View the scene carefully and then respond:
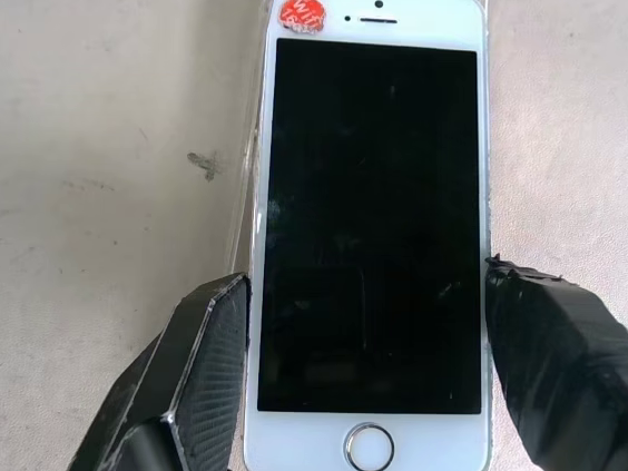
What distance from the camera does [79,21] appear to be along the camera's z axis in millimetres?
122

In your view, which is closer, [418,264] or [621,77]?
[418,264]

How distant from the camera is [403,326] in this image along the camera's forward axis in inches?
3.69

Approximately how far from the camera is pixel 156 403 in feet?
0.191

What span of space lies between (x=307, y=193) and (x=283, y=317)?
0.028m

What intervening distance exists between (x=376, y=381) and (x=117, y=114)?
0.314ft

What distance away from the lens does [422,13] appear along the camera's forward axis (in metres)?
0.110

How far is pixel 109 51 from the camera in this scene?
0.122m

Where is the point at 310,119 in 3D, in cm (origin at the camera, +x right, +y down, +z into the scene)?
(-0.1, -2.7, 10.2)

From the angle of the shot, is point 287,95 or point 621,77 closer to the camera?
point 287,95

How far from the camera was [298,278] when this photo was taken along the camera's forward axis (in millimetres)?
96

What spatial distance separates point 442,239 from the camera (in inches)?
3.89

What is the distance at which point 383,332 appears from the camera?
0.306 feet

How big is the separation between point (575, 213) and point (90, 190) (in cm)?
13.0

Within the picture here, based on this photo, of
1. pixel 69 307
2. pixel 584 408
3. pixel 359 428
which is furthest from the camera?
pixel 69 307

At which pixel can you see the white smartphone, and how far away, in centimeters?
(369, 225), 9.8 centimeters

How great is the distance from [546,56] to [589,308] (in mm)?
88

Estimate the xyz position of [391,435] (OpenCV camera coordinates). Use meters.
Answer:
(0.016, 0.042, 0.090)
